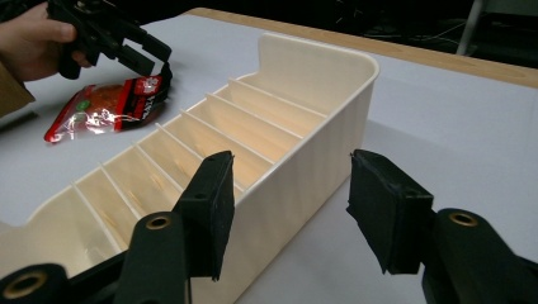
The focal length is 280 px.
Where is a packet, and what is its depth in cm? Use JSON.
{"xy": [109, 108], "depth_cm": 34.5}
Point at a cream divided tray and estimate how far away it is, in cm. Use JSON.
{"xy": [284, 115], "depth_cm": 22.5}
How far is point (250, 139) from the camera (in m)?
0.231
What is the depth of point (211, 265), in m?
0.074
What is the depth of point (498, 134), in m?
0.238
